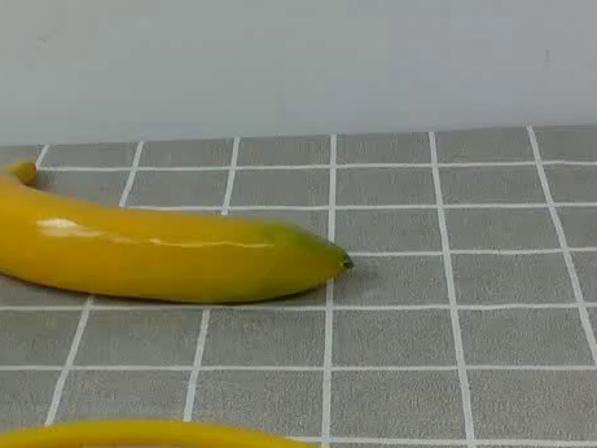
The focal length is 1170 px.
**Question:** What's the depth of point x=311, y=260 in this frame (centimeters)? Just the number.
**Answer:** 38.3

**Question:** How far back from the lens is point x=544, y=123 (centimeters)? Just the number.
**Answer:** 51.3

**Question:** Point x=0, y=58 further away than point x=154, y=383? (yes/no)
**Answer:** yes

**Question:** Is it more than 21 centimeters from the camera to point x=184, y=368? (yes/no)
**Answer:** yes

